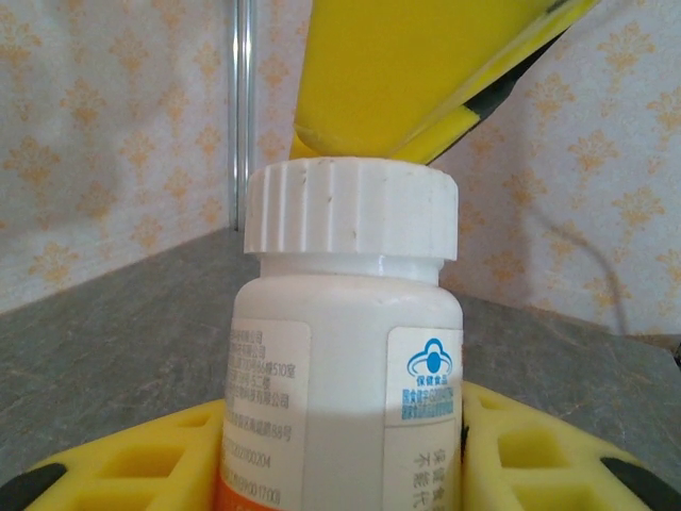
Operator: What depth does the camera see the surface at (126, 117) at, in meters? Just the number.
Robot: 0.556
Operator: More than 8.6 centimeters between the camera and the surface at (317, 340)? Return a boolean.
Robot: false
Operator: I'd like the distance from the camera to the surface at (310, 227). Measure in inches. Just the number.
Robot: 2.6
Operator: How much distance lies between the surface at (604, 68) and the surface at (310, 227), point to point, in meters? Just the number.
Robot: 0.609
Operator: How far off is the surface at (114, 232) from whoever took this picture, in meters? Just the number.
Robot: 0.582
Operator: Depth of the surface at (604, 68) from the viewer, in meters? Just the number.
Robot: 0.516
